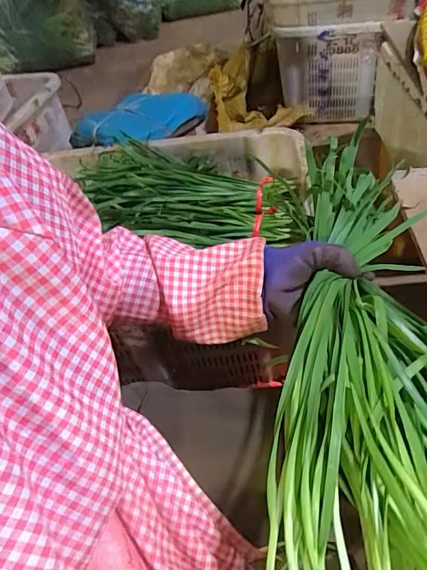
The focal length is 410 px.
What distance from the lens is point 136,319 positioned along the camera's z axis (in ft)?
1.434

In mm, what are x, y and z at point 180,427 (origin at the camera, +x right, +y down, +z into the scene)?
(-30, 138, 402)

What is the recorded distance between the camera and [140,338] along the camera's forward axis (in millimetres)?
715

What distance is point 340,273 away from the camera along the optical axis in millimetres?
403

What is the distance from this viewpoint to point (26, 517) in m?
0.224

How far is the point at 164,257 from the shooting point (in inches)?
16.60

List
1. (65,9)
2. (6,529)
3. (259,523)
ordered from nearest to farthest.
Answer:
(6,529), (259,523), (65,9)

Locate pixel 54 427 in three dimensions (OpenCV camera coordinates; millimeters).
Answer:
(-91, 84, 254)

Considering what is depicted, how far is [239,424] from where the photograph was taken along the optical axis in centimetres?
38.1

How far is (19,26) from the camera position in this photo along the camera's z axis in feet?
7.146

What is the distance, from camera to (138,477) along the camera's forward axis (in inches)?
14.44

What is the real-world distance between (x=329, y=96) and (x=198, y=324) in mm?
1386

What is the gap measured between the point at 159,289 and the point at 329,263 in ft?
0.565

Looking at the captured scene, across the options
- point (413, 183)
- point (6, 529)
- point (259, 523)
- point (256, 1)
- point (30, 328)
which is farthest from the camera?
point (256, 1)

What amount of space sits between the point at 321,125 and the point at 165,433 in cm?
153.1

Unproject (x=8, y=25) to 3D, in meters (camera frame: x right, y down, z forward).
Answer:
(-0.975, -1.255, 2.187)

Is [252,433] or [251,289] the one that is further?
[251,289]

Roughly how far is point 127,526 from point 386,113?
46.75 inches

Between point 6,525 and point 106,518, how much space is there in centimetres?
7.5

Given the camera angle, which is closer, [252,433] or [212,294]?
[252,433]

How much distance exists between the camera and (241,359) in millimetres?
791

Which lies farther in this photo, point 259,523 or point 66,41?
point 66,41

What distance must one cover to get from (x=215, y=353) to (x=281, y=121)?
4.148ft
